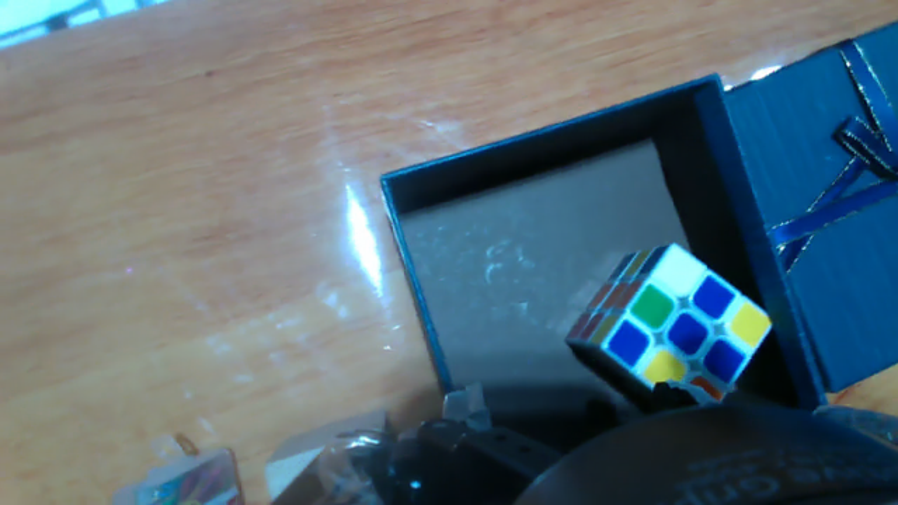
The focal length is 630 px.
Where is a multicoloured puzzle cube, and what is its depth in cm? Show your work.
Pixel: (668, 324)
Opposite edges: (605, 283), (743, 370)
Size in pixels = √((743 − 605)² + (370 − 283)²) = 163 px
Actual size ≈ 7.2 cm
Distance from the camera = focal length × actual size / size in pixels = 630 × 7.2 / 163 = 27.8 cm
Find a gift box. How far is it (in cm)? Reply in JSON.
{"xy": [815, 124], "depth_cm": 30.7}
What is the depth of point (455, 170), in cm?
27.0
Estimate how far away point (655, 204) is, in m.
0.328
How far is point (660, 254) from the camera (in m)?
0.274
